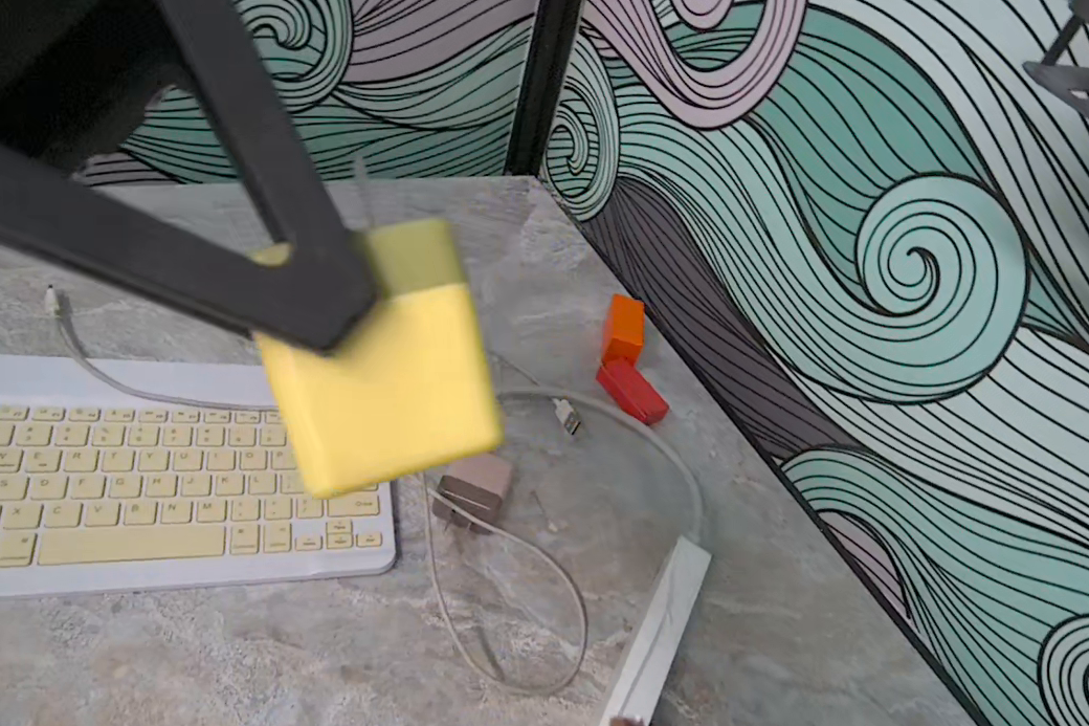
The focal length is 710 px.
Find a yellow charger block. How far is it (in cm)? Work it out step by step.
Pixel: (391, 407)
Endpoints: (272, 386), (478, 325)
Span in pixels = sqrt((478 - 272)^2 + (386 - 325)^2) = 215 px
Physical span: about 4.0 cm
Distance = focal length * physical span / span in pixels = 710 * 4.0 / 215 = 13.2 cm
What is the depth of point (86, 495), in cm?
38.7
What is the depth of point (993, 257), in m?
0.47
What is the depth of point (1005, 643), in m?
0.52
